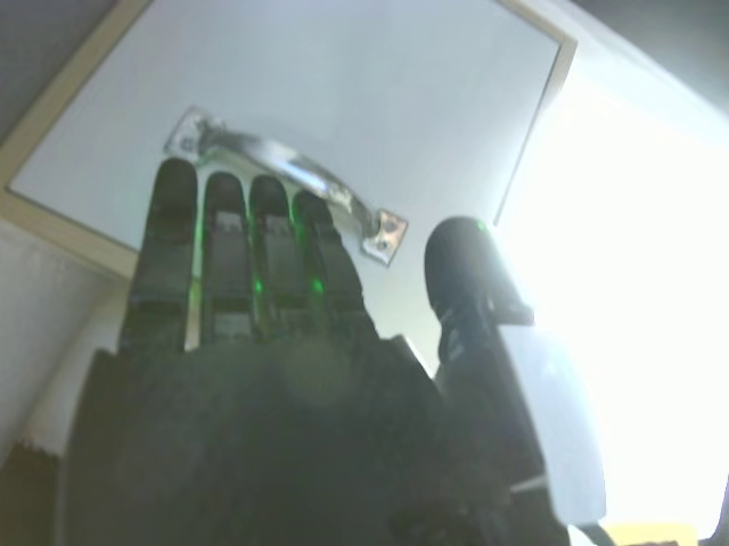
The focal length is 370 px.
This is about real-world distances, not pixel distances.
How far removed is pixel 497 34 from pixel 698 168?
0.497m

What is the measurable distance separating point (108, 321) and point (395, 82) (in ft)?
1.064

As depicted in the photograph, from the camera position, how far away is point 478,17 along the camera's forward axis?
249 mm

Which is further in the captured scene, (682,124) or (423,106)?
(682,124)

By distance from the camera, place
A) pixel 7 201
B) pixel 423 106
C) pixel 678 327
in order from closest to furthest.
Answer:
pixel 7 201 < pixel 423 106 < pixel 678 327

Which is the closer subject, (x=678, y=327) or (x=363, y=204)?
(x=363, y=204)

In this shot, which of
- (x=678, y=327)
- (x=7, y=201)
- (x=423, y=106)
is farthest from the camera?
(x=678, y=327)

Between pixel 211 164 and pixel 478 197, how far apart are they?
0.517 feet

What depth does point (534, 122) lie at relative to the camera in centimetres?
24.5

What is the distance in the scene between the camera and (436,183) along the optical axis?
223 millimetres

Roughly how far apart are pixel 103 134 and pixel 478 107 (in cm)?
22.2

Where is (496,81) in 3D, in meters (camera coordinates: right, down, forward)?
(0.089, -0.146, 0.245)

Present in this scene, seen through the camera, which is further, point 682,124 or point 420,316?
point 682,124

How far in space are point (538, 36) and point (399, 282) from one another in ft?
0.717

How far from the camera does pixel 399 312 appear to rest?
8.17 inches

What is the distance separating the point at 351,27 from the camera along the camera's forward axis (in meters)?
0.226

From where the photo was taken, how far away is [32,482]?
0.304m

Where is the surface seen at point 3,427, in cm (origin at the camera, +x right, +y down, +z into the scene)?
(-29.1, 10.8, 27.2)

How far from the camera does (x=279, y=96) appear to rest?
0.207 metres

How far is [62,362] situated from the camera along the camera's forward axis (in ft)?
1.031

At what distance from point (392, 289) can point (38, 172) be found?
0.190 m

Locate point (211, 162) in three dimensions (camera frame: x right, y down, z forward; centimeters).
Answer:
(-8.1, -6.9, 18.8)

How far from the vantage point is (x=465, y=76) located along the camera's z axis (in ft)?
0.787
